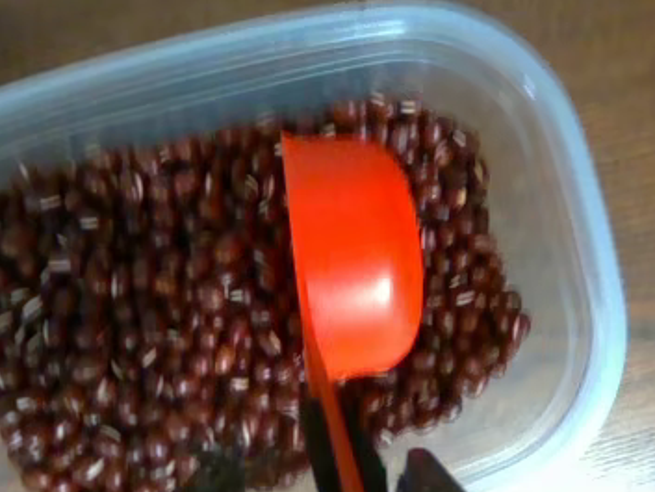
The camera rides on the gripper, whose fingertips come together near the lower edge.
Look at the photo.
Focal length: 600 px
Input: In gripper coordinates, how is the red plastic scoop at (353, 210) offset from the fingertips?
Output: Travel 0.5 cm to the right, 2.4 cm up and 5.4 cm forward.
